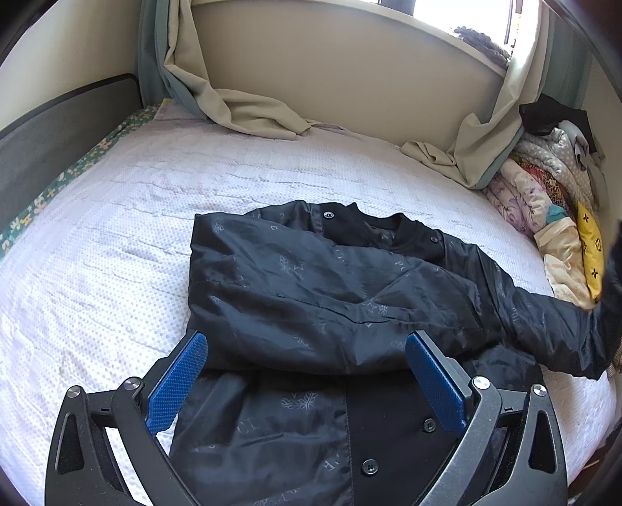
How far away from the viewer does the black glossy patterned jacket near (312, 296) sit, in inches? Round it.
9 inches
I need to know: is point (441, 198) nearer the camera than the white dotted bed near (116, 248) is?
no
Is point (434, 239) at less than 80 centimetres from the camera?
yes
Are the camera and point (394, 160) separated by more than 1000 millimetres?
no
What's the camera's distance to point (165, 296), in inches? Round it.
9 inches
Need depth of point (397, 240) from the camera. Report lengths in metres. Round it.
0.37 metres
